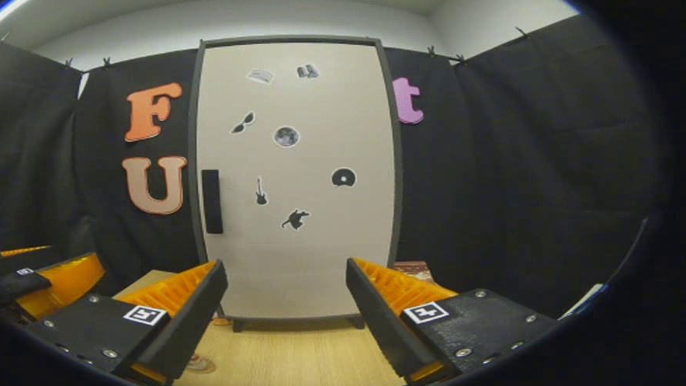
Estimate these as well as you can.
Of the tall white cabinet door near x=295, y=194 and point x=144, y=140, the more distant from the viewpoint is point x=144, y=140.
The tall white cabinet door near x=295, y=194 and point x=417, y=34 are 80.7 inches apart.
Point x=256, y=53 sits 15.2 inches from the camera.
The segment joining point x=386, y=132 and point x=150, y=11 has a length of 85.6 inches.
Between point x=417, y=34 and point x=144, y=248, the one that lies farther from the camera is point x=417, y=34.
Seen from the camera, point x=150, y=11 lies at a depth of 37.8 inches.
Point x=445, y=39 and point x=256, y=53 sit about 75.0 inches from each other.
